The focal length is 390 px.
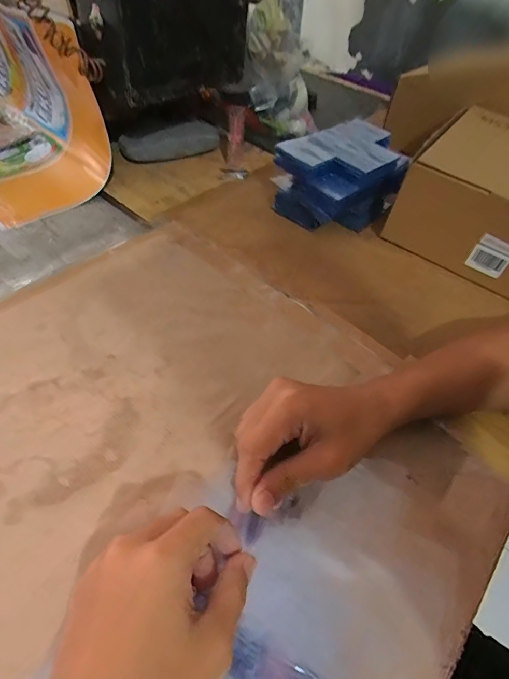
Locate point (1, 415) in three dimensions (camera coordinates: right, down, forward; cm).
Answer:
(-20.4, 6.2, 31.7)

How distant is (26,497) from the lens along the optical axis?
0.28 metres

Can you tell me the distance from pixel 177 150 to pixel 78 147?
0.498ft

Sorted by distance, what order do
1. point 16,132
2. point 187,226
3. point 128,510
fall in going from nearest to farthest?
1. point 128,510
2. point 187,226
3. point 16,132

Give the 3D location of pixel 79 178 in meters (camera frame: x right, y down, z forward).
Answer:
(-0.234, -0.216, 0.527)

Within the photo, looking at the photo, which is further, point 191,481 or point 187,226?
point 187,226

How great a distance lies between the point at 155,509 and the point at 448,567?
0.21 metres

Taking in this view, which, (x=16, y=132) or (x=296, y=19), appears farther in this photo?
(x=296, y=19)

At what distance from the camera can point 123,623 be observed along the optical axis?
0.18 m

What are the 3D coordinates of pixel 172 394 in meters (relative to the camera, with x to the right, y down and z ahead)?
(-0.072, 0.048, 0.343)

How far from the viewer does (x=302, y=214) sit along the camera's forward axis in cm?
52.6

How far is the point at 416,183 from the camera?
473 millimetres

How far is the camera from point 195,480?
0.984 ft

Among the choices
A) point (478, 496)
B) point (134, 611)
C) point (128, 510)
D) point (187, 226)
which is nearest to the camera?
point (134, 611)

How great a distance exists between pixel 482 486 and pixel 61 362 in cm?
37.6

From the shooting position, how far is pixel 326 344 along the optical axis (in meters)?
0.40

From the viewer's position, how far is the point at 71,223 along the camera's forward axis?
0.51 m

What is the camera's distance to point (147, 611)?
0.19 meters

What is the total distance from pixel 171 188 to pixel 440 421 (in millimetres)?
481

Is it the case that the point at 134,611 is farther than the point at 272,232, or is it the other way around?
the point at 272,232

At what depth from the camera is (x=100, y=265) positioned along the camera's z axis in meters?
0.45

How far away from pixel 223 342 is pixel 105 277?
6.17 inches

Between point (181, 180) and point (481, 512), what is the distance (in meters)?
0.56
